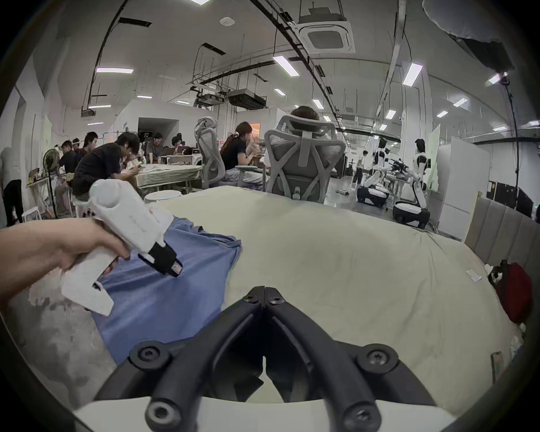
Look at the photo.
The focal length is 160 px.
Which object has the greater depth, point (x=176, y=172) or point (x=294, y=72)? Given point (x=176, y=172) and point (x=294, y=72), the farther one from the lens is point (x=294, y=72).
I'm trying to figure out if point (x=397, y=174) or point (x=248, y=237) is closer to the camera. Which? From the camera's viewpoint, the closer of point (x=397, y=174) and point (x=248, y=237) is point (x=248, y=237).
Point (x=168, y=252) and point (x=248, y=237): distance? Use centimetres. distance from point (x=168, y=252) to point (x=248, y=237) is roughly 31cm
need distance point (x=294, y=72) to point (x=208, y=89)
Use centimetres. Straight-line distance, point (x=294, y=72) to point (x=208, y=89): 366cm.
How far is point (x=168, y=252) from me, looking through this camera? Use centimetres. From the viewpoint of this photo, point (x=168, y=252) is 27cm away.
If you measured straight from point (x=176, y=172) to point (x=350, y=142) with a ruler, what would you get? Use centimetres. Point (x=176, y=172) and point (x=350, y=142) sit about 734cm from each other.
